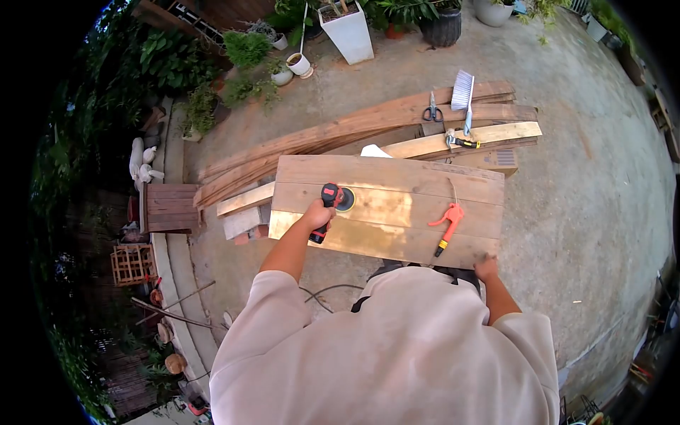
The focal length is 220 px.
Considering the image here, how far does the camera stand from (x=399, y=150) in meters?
0.91

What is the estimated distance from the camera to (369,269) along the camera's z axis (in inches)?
59.26

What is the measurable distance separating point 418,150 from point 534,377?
0.89 meters

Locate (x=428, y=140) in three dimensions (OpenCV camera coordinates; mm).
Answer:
(297, -358, 866)

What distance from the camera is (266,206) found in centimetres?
127.4

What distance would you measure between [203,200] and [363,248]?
111.3cm

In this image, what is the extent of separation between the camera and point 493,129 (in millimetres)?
786

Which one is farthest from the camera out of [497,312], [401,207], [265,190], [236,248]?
[236,248]

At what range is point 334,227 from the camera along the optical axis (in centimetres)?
81.9

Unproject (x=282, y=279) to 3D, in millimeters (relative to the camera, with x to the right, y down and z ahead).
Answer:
(-153, 111, 405)

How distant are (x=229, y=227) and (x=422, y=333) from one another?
1391mm

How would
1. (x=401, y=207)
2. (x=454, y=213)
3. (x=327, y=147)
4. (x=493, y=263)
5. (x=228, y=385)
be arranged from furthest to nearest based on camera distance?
(x=327, y=147)
(x=401, y=207)
(x=454, y=213)
(x=493, y=263)
(x=228, y=385)

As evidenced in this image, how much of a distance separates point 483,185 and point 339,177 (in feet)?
1.77

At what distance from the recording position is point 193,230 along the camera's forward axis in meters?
2.18

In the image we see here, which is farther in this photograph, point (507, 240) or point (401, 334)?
point (507, 240)

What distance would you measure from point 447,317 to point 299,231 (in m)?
0.39

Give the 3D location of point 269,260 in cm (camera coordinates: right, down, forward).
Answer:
(-20.3, 8.3, 46.1)

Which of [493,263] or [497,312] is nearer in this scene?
[497,312]

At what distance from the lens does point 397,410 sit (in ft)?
0.52

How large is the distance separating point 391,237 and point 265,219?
810 millimetres

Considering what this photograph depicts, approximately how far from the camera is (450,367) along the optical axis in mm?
203

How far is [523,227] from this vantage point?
3.716ft
